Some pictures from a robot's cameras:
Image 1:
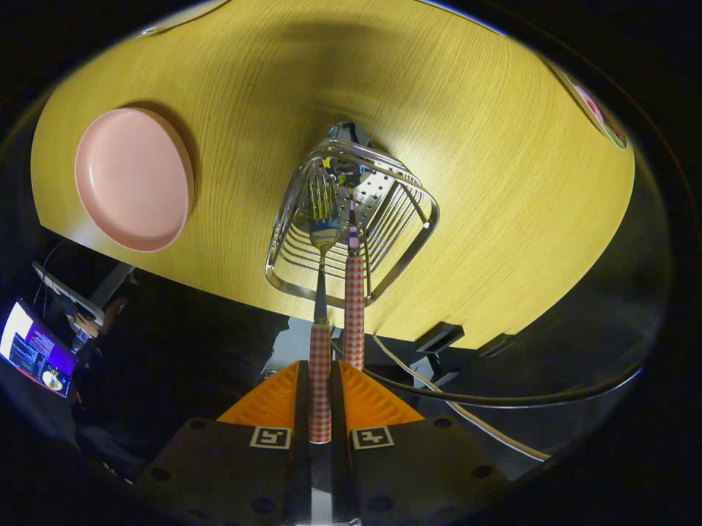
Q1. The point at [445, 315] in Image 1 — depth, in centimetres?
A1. ~33.3 cm.

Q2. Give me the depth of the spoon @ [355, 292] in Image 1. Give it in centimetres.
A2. ~15.4 cm.

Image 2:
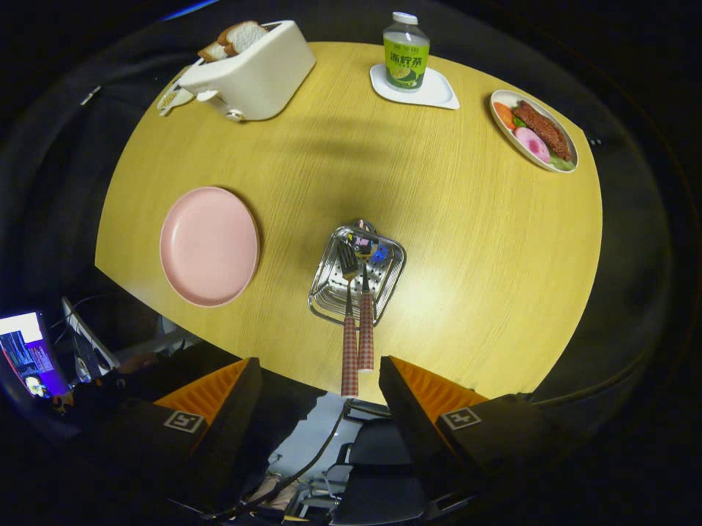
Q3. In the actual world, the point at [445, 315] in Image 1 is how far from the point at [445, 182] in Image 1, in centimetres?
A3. ~22.8 cm.

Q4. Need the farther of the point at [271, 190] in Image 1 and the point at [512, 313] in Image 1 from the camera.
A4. The point at [512, 313] in Image 1.

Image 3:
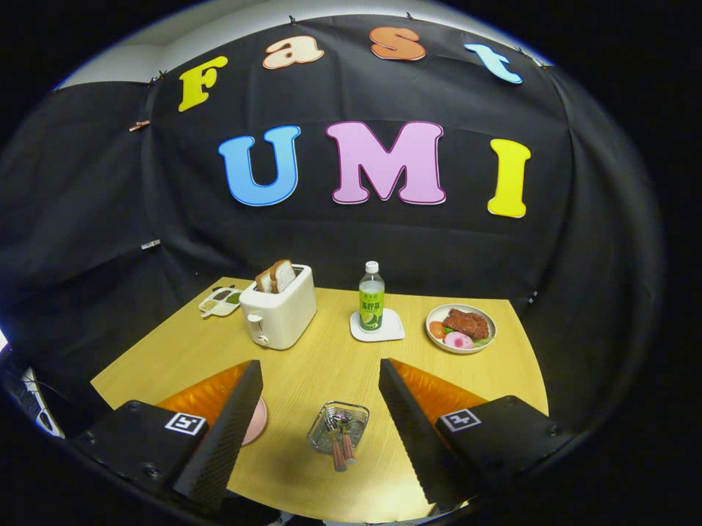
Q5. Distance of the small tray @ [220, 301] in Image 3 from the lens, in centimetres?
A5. ~77.2 cm.

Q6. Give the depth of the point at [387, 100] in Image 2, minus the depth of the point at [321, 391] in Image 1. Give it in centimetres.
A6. 18.4 cm.

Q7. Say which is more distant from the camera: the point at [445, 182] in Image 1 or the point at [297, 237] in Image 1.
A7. The point at [297, 237] in Image 1.

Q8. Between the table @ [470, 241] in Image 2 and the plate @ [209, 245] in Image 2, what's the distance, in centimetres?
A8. ~39.3 cm.

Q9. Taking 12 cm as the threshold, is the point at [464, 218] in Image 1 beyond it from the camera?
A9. Yes.

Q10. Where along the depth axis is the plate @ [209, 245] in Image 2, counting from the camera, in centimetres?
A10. ~33.6 cm.

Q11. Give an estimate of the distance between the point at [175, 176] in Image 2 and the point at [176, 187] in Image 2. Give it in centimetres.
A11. ~3.2 cm.

